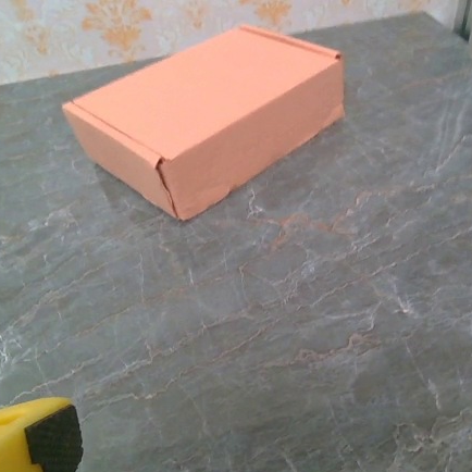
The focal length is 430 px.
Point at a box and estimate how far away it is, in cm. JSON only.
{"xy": [190, 125], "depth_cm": 23.5}
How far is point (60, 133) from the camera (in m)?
0.323
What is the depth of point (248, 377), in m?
0.179
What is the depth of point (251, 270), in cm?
21.7
